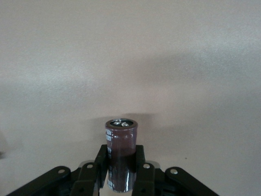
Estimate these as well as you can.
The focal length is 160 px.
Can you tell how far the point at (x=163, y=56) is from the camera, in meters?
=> 0.165 m
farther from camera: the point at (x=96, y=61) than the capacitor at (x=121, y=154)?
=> Yes
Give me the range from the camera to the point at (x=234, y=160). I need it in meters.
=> 0.182 m
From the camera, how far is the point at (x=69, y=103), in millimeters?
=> 177 mm
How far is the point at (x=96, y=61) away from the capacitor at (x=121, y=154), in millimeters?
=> 98 mm
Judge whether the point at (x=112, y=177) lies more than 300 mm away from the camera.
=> No
